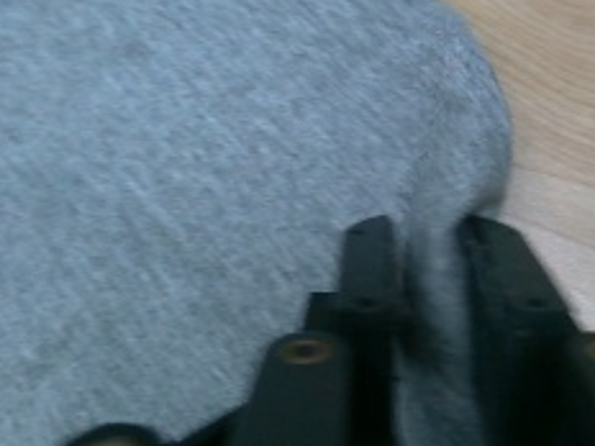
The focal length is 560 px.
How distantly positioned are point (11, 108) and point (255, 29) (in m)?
0.06

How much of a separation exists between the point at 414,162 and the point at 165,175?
0.06m

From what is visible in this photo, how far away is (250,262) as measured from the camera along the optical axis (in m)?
0.12

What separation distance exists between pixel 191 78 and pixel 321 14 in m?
0.03

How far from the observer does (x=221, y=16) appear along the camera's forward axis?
12.9cm

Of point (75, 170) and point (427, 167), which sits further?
point (75, 170)

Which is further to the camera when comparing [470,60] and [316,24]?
[316,24]

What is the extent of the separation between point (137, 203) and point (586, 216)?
9.3 centimetres

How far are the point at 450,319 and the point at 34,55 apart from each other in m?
0.11

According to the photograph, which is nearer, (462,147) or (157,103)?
(462,147)

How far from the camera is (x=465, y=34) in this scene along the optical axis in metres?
0.11

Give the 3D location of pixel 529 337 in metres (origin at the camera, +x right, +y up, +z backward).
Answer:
(0.029, -0.014, -0.066)

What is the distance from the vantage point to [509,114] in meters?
0.11

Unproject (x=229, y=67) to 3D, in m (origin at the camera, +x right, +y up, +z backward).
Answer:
(-0.014, 0.034, -0.126)

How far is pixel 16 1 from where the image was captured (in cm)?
14.0

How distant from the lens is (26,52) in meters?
0.14

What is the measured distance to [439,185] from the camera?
9.2 cm

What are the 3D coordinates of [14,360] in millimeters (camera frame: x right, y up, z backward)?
(-56, -28, -121)

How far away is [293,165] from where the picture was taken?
4.63 inches

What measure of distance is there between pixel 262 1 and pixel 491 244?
7.8 cm

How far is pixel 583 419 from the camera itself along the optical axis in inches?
2.23
